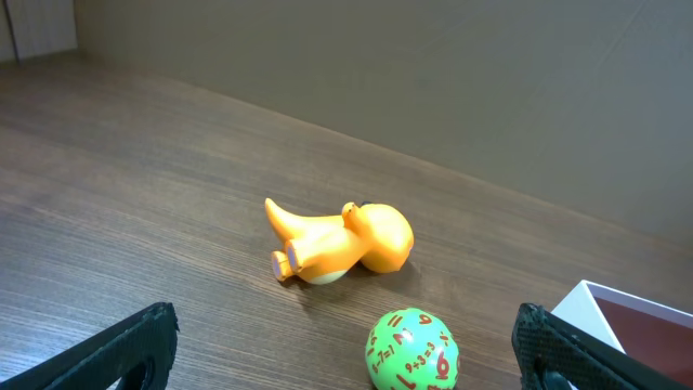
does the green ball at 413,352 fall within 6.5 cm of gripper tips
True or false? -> False.
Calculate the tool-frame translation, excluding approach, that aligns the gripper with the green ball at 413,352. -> 4.2 cm to the right; 11.7 cm down.
